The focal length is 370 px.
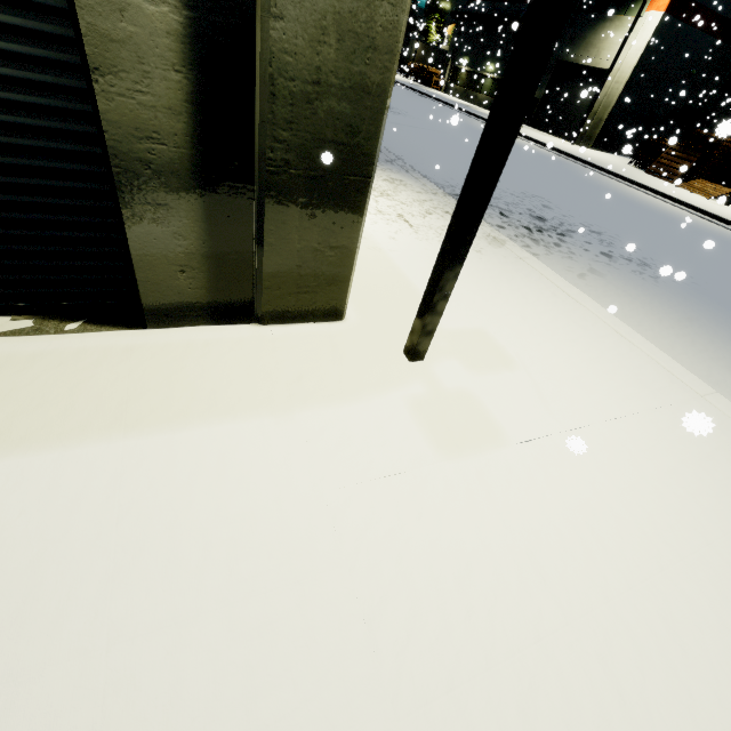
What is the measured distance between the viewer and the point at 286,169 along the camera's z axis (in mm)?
2883

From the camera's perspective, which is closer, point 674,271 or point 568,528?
point 568,528

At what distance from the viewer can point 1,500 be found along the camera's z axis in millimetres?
2123

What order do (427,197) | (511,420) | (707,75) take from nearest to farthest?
(511,420) → (427,197) → (707,75)

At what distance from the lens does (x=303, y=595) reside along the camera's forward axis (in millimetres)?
2092

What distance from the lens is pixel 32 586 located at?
1.88 metres

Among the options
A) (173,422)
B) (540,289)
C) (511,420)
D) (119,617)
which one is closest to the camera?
(119,617)

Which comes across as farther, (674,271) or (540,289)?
(674,271)

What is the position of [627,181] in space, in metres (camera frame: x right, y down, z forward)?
(13.82, -9.72, 19.27)

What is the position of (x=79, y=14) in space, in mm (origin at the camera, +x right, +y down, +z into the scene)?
(-1659, -2036, 2119)

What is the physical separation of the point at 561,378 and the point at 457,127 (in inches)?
914

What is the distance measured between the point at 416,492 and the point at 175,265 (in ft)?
9.34

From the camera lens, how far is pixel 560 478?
10.3 ft

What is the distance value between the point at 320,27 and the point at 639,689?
448 centimetres

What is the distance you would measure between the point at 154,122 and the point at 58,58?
664 mm

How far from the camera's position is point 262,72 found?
246 centimetres

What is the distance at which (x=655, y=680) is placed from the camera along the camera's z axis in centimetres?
215

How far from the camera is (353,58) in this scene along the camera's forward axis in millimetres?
2559

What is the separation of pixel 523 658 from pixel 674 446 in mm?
2954

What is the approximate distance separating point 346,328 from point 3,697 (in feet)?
11.1

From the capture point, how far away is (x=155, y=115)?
8.34ft

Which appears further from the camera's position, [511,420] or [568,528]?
[511,420]

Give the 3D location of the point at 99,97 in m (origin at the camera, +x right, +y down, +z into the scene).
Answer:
(-1.73, -1.74, 2.38)
